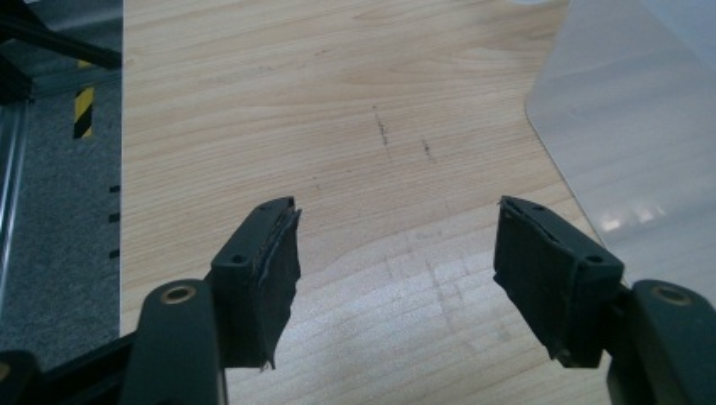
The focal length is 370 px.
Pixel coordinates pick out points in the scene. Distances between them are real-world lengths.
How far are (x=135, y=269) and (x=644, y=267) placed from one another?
24.4 cm

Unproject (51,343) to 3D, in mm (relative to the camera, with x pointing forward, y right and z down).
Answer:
(753, -637, 294)

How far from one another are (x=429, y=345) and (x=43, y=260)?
1016mm

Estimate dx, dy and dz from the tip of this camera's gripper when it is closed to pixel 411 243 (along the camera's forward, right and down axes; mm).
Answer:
(66, 16, 13)

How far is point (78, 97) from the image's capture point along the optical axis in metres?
1.052

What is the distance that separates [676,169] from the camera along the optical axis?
0.136m

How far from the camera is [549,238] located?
0.260 feet

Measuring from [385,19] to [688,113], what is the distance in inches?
7.37

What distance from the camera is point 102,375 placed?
0.063 m

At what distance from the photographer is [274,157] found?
207 mm

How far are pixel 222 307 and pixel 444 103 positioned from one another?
0.184 meters

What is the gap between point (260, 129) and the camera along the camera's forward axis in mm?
217

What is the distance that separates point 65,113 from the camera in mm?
1027

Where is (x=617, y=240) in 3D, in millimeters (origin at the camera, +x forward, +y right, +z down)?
(174, 123, 19)

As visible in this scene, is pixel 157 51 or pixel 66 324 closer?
pixel 157 51

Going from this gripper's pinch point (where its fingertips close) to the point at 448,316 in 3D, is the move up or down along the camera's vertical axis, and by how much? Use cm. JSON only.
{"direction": "down", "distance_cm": 4.4}

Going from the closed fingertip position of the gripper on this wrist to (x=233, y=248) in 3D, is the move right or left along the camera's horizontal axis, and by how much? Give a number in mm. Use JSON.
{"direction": "left", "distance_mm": 36}

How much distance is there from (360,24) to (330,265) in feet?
0.563

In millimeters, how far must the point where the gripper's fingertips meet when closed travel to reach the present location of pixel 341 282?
70

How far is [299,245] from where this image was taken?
0.183m

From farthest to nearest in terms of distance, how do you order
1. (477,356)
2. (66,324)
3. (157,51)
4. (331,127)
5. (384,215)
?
1. (66,324)
2. (157,51)
3. (331,127)
4. (384,215)
5. (477,356)

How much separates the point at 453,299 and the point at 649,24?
0.414 ft

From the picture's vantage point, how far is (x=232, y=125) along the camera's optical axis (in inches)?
8.64

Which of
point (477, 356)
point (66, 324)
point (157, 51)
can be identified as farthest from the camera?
point (66, 324)

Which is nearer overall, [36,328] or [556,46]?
[556,46]

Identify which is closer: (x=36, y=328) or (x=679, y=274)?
(x=679, y=274)

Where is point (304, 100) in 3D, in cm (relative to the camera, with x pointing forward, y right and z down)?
(22.5, -3.3, -6.2)
